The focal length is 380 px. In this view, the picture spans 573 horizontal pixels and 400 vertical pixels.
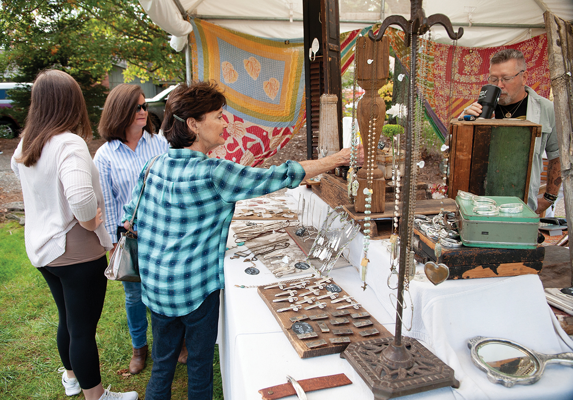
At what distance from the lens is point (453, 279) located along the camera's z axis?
4.35 feet

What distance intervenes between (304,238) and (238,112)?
2.59 m

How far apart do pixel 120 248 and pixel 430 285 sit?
4.72 ft

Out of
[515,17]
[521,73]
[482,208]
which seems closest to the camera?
[482,208]

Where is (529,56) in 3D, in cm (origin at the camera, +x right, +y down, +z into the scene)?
(299, -177, 471)

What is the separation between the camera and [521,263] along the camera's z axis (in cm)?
132

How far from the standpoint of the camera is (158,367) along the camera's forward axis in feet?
5.55

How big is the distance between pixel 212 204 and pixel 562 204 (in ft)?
19.5

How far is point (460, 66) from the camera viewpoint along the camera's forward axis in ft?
16.1

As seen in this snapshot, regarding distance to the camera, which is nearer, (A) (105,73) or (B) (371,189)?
(B) (371,189)

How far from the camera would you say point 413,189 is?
1.10 metres

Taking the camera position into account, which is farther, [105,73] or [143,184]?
[105,73]

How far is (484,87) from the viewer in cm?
193

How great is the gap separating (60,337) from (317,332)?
151cm

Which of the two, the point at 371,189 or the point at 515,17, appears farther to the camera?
the point at 515,17

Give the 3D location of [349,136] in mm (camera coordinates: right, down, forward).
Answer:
(491, -496, 3000)

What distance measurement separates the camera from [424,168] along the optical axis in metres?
7.57

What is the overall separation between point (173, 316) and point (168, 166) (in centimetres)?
64

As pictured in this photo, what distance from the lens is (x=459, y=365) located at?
3.78 ft

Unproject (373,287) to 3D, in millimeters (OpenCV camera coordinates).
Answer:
(385, 384, 1686)

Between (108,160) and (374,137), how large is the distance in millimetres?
1542

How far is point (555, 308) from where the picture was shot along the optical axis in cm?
137

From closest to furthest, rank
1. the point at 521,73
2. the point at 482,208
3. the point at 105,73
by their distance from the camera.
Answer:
the point at 482,208 < the point at 521,73 < the point at 105,73
